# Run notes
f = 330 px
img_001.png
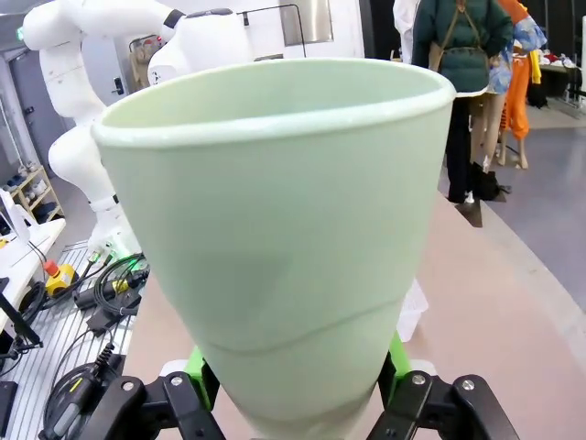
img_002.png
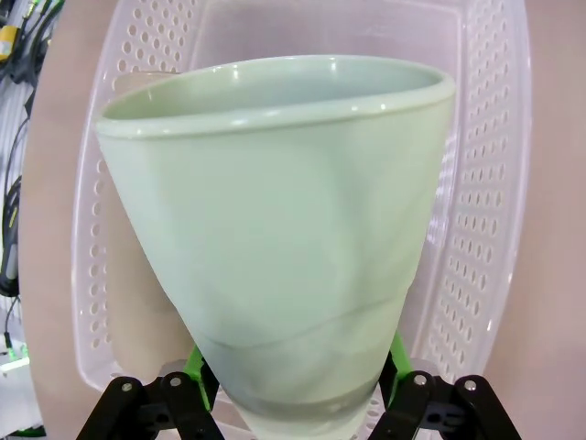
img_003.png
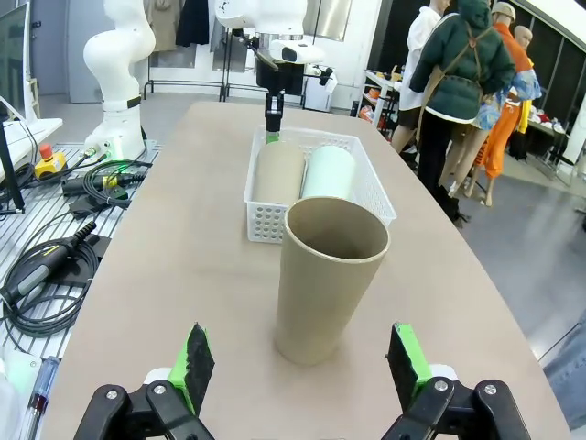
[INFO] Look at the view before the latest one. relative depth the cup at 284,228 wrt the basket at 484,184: -9 centimeters.
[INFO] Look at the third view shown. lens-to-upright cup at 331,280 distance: 24 centimeters.
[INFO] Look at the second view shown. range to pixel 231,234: 6 centimeters.
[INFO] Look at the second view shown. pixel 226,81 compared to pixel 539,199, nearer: Pixel 226,81.
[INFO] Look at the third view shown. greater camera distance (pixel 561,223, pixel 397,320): Pixel 561,223.
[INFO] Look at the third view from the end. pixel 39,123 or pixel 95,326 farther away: Pixel 39,123.
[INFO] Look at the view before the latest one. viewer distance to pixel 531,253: 17 centimeters.
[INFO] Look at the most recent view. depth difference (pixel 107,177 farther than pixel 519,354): 40 centimeters.
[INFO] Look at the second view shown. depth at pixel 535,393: 17 centimeters.
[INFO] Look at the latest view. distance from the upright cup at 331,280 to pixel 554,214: 389 centimeters.
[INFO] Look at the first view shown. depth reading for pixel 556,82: 354 centimeters.
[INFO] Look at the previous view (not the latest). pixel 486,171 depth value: 14 centimeters.
